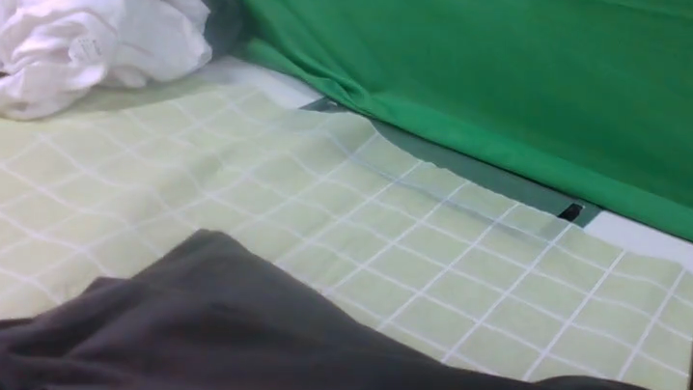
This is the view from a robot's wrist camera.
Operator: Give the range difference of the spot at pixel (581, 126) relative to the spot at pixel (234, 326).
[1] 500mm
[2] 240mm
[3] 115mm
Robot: 2
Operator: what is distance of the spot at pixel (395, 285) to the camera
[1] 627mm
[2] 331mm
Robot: 1
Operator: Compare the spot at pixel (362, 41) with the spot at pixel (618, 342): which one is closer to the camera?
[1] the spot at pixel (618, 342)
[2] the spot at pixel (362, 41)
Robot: 1
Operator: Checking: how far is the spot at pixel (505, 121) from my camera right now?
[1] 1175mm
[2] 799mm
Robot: 2
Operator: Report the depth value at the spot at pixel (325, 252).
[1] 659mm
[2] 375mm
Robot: 1
